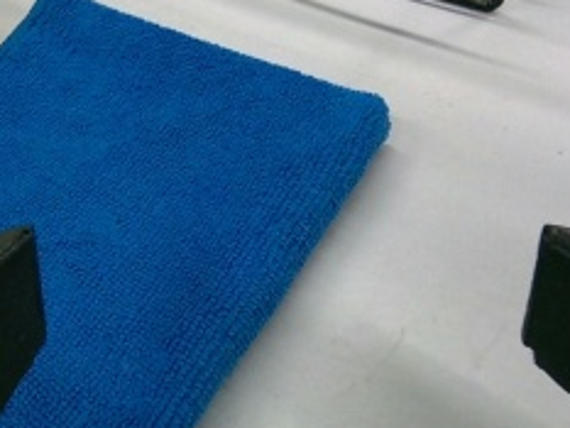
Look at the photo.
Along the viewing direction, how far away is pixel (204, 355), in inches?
5.3 in

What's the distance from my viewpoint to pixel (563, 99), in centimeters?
18.4 cm

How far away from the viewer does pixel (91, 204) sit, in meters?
0.162 m

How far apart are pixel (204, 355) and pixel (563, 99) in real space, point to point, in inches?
5.7 in

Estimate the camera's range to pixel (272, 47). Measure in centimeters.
21.4 cm

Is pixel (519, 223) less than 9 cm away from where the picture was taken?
no

